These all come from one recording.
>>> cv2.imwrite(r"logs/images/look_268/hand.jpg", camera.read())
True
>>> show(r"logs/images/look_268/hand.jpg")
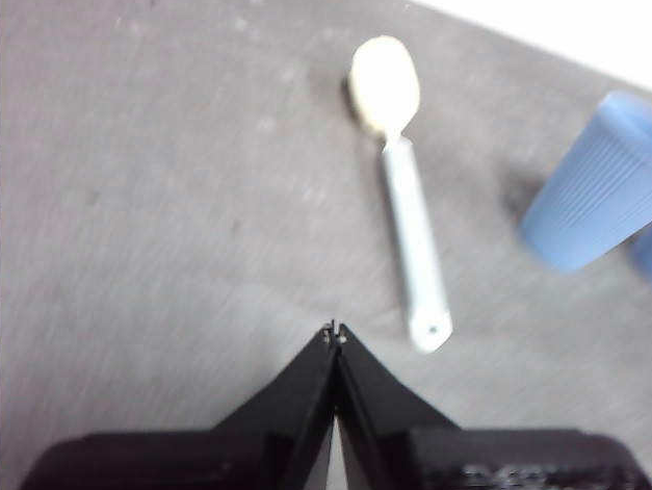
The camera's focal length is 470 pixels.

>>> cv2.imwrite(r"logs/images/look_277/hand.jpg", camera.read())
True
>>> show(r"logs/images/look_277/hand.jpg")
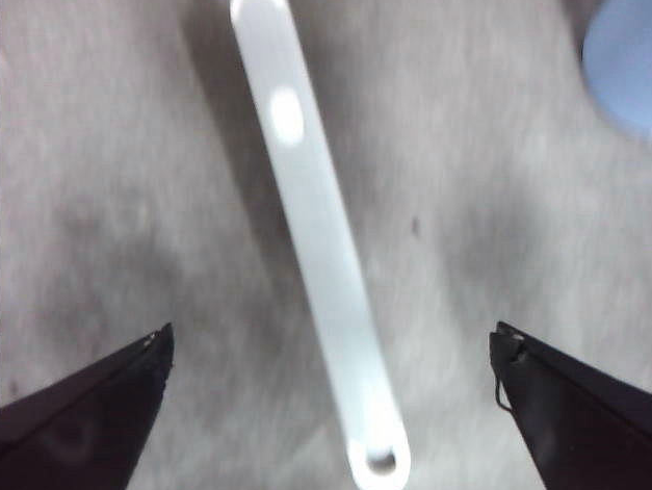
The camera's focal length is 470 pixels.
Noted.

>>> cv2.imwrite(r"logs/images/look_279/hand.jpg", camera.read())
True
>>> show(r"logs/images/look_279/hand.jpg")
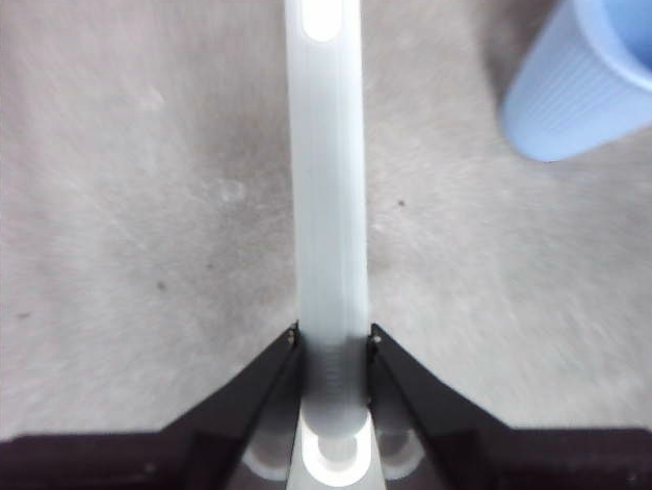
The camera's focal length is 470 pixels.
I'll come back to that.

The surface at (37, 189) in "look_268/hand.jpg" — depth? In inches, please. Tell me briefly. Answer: I'd say 9.2 inches.
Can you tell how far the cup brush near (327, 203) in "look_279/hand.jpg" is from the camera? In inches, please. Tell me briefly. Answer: Estimated at 4.6 inches.
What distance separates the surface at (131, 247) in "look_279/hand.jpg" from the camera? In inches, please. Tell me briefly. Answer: 10.6 inches from the camera.
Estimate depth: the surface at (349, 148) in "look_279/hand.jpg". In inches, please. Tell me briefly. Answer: The depth is 4.5 inches.
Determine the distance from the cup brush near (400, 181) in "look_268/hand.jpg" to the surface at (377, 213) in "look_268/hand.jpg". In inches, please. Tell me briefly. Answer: roughly 1.1 inches
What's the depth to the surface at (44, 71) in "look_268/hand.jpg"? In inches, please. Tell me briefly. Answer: Looks like 11.6 inches.
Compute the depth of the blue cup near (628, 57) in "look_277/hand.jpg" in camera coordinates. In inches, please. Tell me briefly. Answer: It's roughly 5.7 inches from the lens.
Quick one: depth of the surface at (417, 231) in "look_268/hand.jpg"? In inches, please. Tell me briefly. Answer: It's about 11.5 inches away.
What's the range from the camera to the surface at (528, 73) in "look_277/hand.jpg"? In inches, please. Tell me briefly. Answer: I'd say 6.9 inches.
